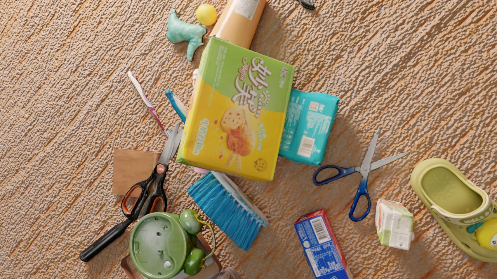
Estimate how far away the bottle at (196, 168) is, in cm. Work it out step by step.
Edge pixels: (193, 71), (202, 173)
Real span ≈ 19.7 cm
Apparent span = √((202 - 193)² + (173 - 71)²) = 102 px
Focal length ≈ 360 px
Distance from the camera = focal length × real span / apparent span = 360 × 19.7 / 102 = 69.5 cm
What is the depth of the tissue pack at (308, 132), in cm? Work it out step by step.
Edge pixels: (317, 92), (303, 163)
Real span ≈ 13.0 cm
Apparent span = √((317 - 303)² + (163 - 92)²) = 72 px
Distance from the camera = focal length × real span / apparent span = 360 × 13.0 / 72 = 65.0 cm
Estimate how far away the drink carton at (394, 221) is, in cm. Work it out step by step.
Edge pixels: (394, 201), (394, 248)
Real span ≈ 7.3 cm
Apparent span = 248 - 201 = 47 px
Distance from the camera = focal length × real span / apparent span = 360 × 7.3 / 47 = 55.9 cm
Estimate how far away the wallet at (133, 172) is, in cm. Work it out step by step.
Edge pixels: (113, 161), (158, 161)
Real span ≈ 9.5 cm
Apparent span = 158 - 113 = 45 px
Distance from the camera = focal length × real span / apparent span = 360 × 9.5 / 45 = 76.0 cm
